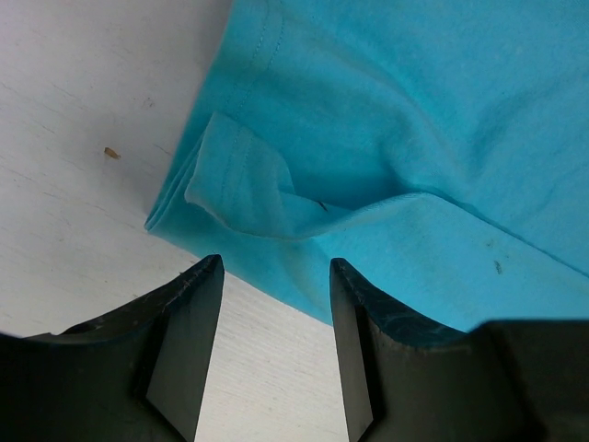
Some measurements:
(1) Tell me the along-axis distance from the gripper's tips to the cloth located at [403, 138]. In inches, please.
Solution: Around 2.0 inches to go.
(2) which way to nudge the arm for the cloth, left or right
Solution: It's right for the cloth.
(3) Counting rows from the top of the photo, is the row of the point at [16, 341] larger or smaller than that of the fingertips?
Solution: The row number is larger for the point at [16, 341].
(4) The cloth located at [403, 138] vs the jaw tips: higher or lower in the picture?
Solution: The cloth located at [403, 138] is higher in the picture.
